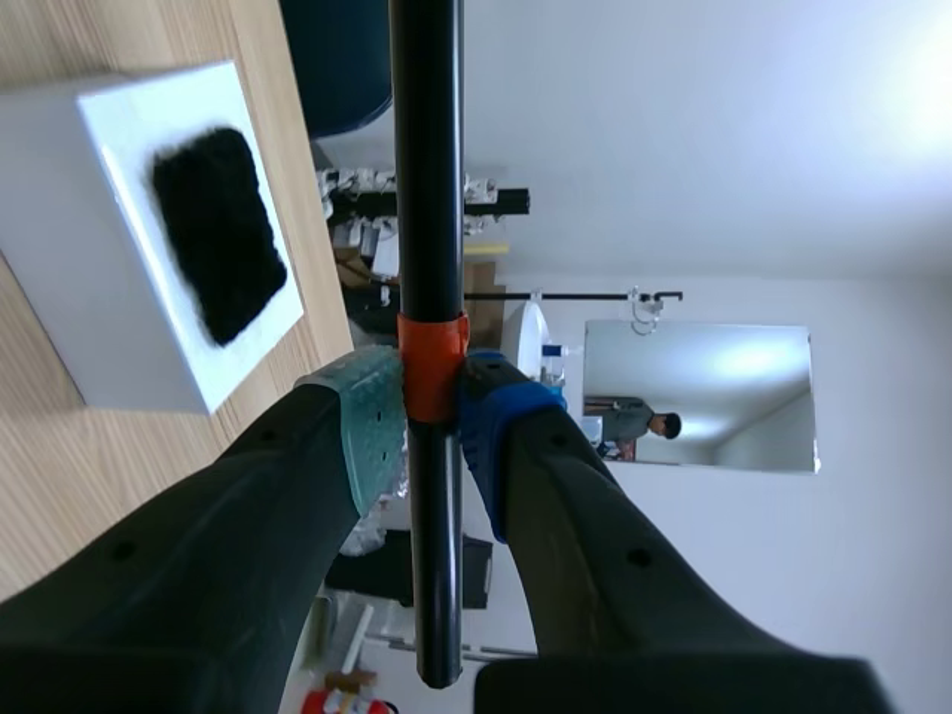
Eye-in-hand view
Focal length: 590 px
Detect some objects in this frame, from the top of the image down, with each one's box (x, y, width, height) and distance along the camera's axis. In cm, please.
white box: [0, 62, 302, 352], 24.7 cm
black fuzzy pad: [152, 128, 135, 217], 29.1 cm
rectangular mirror: [583, 321, 235, 152], 242.0 cm

